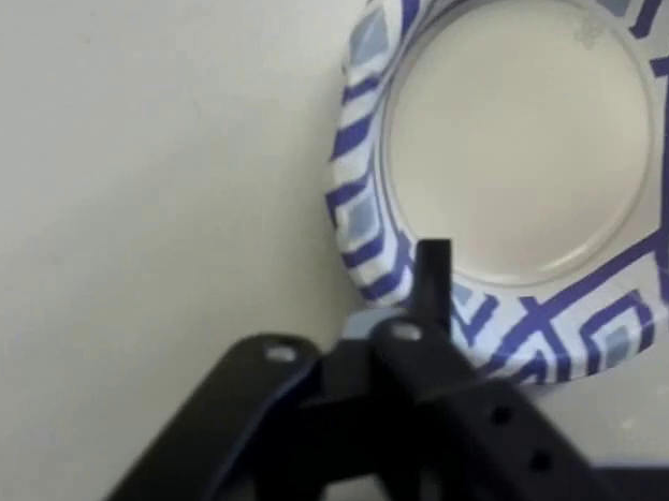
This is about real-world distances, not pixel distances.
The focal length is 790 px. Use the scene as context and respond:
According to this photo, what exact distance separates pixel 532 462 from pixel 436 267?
65 millimetres

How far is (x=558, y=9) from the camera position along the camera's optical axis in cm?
25.1

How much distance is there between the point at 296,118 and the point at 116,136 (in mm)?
52

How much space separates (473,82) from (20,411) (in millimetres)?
171

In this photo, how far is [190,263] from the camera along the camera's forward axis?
0.821 feet

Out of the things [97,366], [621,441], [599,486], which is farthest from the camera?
[621,441]

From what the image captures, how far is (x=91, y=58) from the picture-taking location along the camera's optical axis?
22.3cm

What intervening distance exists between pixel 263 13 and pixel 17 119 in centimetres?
7.2

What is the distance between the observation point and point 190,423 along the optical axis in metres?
0.10

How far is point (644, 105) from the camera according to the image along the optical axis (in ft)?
0.88

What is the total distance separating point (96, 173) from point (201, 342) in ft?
0.21

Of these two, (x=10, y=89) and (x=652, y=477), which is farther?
(x=10, y=89)

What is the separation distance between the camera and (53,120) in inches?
8.86

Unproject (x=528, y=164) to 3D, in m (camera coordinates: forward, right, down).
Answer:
(0.267, 0.068, -0.030)

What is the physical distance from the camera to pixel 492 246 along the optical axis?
27.1 centimetres

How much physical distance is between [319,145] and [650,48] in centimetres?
11.8

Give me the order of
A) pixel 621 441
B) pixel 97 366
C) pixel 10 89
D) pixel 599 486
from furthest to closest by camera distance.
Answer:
pixel 621 441
pixel 97 366
pixel 10 89
pixel 599 486

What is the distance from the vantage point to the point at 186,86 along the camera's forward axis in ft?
0.76

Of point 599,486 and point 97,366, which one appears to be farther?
point 97,366

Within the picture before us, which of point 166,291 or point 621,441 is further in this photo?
point 621,441

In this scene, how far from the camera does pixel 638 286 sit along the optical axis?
266 millimetres

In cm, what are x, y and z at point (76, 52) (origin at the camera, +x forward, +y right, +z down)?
(22.1, -6.8, -5.4)

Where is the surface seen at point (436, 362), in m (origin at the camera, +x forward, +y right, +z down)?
(0.115, 0.015, 0.016)
